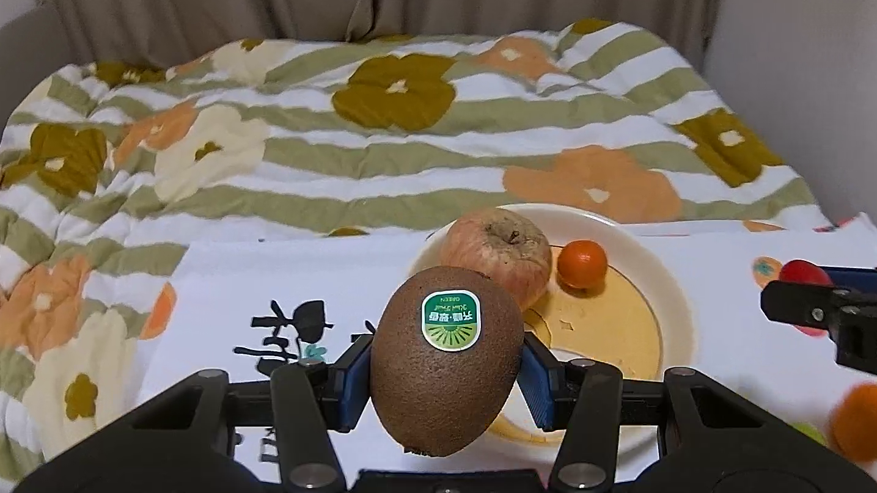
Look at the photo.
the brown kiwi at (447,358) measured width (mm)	43
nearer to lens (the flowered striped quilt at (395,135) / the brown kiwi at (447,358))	brown kiwi
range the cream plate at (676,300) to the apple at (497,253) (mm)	132
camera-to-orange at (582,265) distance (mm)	299
